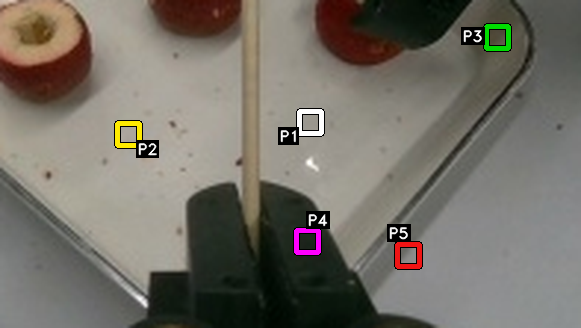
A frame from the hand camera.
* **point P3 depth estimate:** 21cm
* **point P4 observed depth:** 8cm
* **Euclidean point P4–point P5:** 10cm
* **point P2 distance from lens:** 18cm
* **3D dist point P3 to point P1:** 7cm
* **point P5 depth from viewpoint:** 17cm
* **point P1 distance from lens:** 19cm
